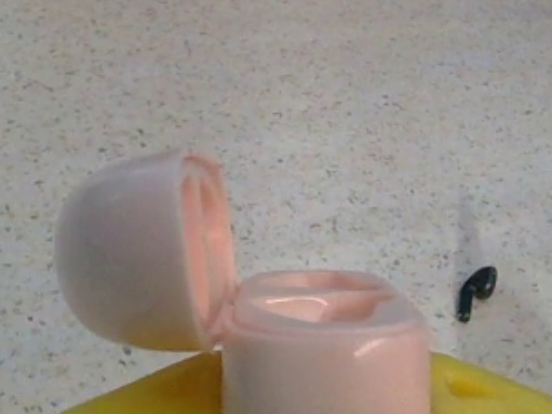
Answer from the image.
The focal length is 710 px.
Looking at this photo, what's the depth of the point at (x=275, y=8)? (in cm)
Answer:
Roughly 53.4 centimeters from the viewpoint.
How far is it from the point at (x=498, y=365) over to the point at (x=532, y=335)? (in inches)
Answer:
About 1.2 inches.
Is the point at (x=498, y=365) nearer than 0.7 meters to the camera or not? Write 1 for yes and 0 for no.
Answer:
1
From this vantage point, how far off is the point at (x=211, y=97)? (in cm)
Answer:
Looks like 43.5 centimeters.
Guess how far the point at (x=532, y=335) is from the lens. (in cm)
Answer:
34.3 centimeters or so.
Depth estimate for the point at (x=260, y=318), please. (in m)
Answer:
Its depth is about 0.067 meters.
